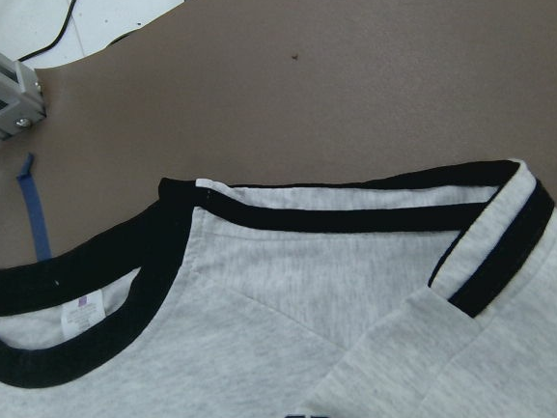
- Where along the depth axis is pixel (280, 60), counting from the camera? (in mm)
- ~258mm
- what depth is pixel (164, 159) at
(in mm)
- ~262mm
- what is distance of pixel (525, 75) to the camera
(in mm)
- ~219mm
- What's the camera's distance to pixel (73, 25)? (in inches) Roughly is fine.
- ~18in
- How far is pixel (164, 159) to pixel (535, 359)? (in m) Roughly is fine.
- ~0.21m
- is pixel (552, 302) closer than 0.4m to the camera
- Yes
